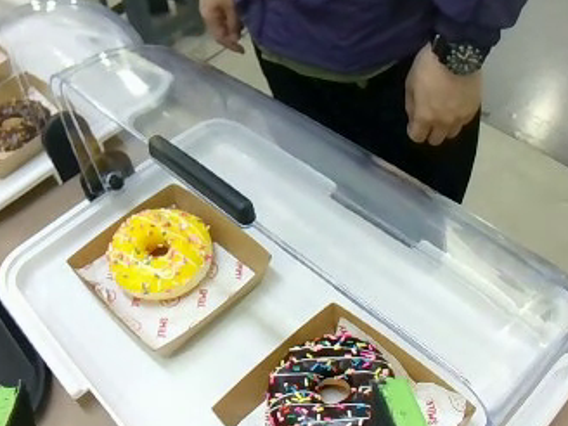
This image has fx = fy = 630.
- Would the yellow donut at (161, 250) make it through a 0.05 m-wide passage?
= No.
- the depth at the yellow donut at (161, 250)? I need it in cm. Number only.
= 56.3
